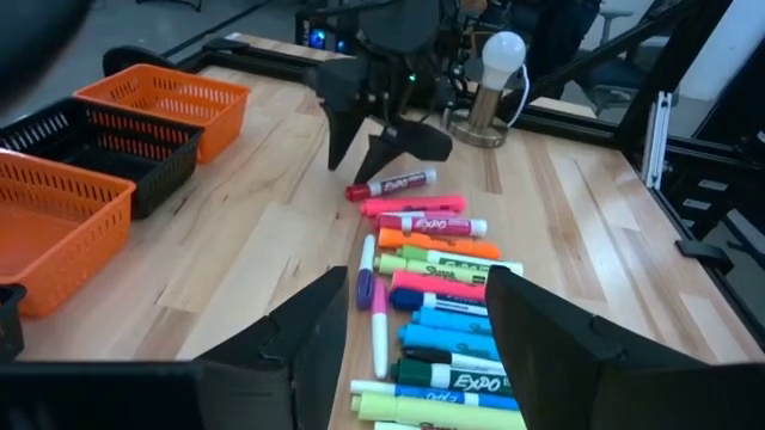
Input: Which horizontal way, in image terms, does the pink marker located at (421, 225) need to be moved to align with the gripper?
Output: left
Input: If the gripper's fingertips can go 55 centimeters, is the light green marker located at (412, 252) close enough to reach in a straight line?
Output: yes
Input: Is a 20 centimeters forward movement of the gripper going to undershoot the pink marker located at (421, 225) with the fingertips?
Output: yes
